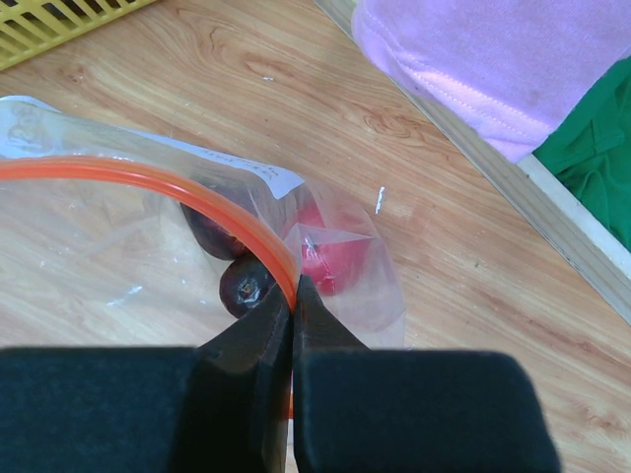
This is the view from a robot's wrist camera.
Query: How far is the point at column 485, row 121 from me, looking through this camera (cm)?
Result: 15.9 cm.
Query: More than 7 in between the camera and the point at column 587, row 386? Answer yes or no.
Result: Yes.
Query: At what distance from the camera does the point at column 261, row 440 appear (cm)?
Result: 6.2 cm.
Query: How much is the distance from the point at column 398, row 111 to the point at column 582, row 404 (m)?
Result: 0.318 m.
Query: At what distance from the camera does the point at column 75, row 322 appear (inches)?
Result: 13.6 in.
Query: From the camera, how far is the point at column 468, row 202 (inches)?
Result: 14.1 in.
